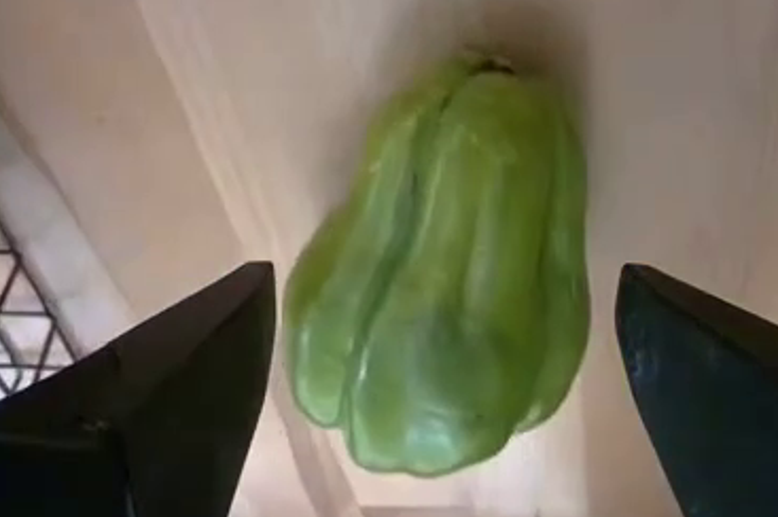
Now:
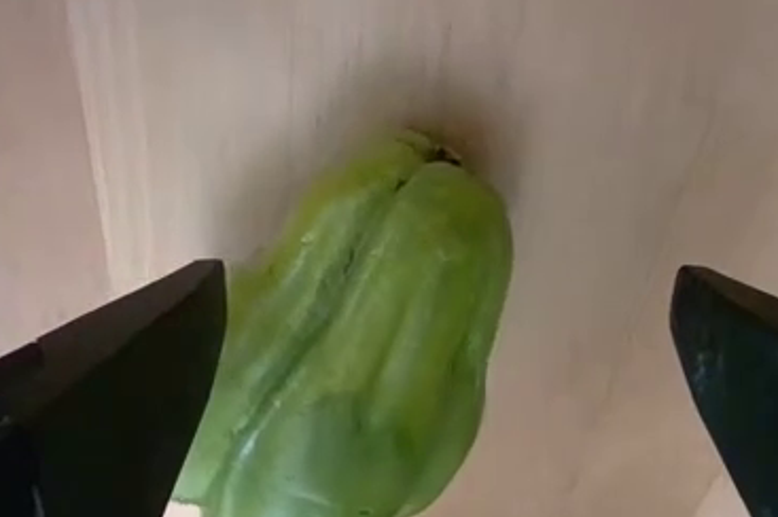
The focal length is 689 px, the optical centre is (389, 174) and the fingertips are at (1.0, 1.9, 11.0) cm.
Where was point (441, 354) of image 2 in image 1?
[525, 257]
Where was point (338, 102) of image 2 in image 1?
[390, 42]
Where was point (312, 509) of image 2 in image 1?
[432, 419]
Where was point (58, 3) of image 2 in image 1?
[133, 9]
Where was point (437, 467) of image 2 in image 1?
[550, 367]
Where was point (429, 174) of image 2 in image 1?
[473, 87]
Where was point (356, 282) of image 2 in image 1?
[425, 201]
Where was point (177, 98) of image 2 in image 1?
[248, 70]
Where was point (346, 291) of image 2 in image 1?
[418, 211]
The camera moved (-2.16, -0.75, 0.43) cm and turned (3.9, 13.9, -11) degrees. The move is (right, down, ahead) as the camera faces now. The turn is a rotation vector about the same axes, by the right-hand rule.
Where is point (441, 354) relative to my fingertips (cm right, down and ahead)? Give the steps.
Match in image 1: (525, 257)
Lens distortion: small
With the camera's turn undone = (525, 257) rotated by (-3.9, -13.9, 11) degrees = (335, 312)
Disparity in x = 335 − 441 = -106 px
Pixels from centre = 335 − 389 = -54 px
Depth = (focal length × move right − pixels from centre × move ahead) / disparity = (689 × (-2.16) − (-54) × 0.43) / (-106) = (-1488.24 − (-23.22)) / (-106) = -1465.02 / (-106) = 13.8 cm
Right of the camera = (x − centre x) × depth / focal length = (441 − 389) × 13.8 / 689 = 1.0 cm
Down from the camera = (y − centre y) × depth / focal length = (354 − 174) × 13.8 / 689 = 3.6 cm
Offset = (right, down, depth) − fingertips = (1.0, 3.6, 13.8) − (1.0, 1.9, 11.0) = (0.0, 1.7, 2.8) cm
Between the fingers? no
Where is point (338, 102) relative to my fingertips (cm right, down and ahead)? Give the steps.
Match in image 1: (390, 42)
Lens distortion: small
With the camera's turn undone = (390, 42) rotated by (-3.9, -13.9, 11) degrees = (243, 74)
Disparity in x = 243 − 338 = -95 px
Pixels from centre = 243 − 389 = -146 px
Depth = (focal length × move right − pixels from centre × move ahead) / disparity = (689 × (-2.16) − (-146) × 0.43) / (-95) = (-1488.24 − (-62.78)) / (-95) = -1425.46 / (-95) = 15.0 cm
Right of the camera = (x − centre x) × depth / focal length = (338 − 389) × 15.0 / 689 = -1.1 cm
Down from the camera = (y − centre y) × depth / focal length = (102 − 174) × 15.0 / 689 = -1.6 cm
Offset = (right, down, depth) − fingertips = (-1.1, -1.6, 15.0) − (1.0, 1.9, 11.0) = (-2.1, -3.5, 4.0) cm
Between the fingers? no
